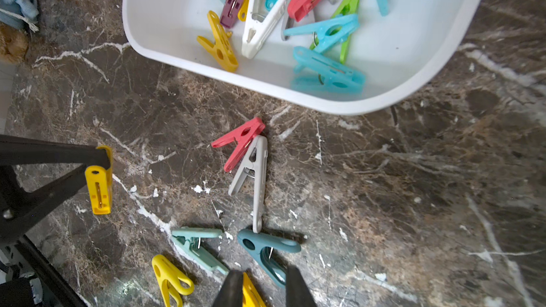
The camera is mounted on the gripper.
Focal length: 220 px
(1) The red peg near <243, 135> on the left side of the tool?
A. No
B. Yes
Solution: B
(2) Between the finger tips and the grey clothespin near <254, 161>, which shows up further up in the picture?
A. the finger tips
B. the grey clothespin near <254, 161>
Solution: B
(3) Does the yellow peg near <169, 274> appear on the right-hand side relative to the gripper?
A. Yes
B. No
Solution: B
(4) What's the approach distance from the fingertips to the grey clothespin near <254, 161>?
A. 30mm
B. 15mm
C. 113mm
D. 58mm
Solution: C
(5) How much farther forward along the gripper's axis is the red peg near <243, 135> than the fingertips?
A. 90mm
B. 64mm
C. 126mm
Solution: C
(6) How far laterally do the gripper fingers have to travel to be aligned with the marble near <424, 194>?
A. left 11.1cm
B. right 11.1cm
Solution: B
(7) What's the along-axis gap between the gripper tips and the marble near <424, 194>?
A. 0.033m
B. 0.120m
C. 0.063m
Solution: C
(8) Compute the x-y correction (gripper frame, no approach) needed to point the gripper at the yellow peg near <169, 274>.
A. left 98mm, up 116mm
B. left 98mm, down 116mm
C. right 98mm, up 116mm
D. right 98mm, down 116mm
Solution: B
